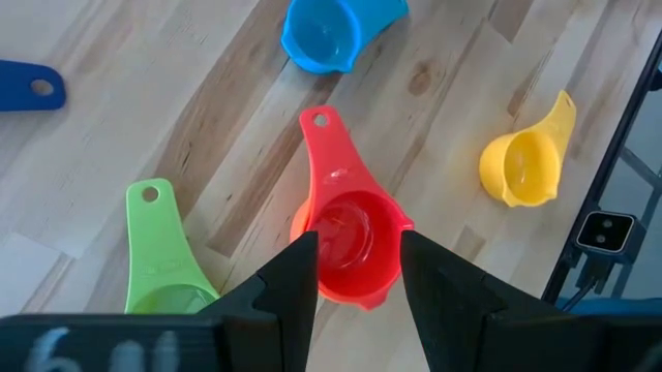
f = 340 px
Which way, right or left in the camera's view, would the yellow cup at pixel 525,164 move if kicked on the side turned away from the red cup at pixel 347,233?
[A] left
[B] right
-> [A] left
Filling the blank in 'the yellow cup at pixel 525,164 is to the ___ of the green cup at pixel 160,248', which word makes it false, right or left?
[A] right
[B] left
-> [B] left
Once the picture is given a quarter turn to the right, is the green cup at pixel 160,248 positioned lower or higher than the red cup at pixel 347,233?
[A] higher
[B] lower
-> [A] higher
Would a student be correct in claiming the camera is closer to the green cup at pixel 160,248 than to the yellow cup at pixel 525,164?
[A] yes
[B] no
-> [A] yes
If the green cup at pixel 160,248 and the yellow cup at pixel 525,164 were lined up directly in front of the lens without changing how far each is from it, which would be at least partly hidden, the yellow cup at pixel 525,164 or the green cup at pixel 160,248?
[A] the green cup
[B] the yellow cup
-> [B] the yellow cup
